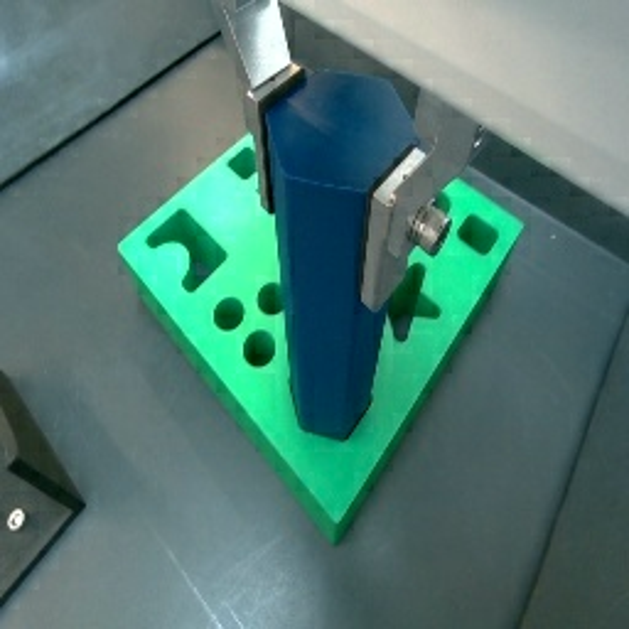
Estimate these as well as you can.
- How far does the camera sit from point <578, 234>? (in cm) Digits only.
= 35.4
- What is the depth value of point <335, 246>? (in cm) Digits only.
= 13.1
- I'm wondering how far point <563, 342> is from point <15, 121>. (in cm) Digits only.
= 54.4
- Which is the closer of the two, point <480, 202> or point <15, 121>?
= point <480, 202>
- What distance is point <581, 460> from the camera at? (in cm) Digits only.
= 25.5
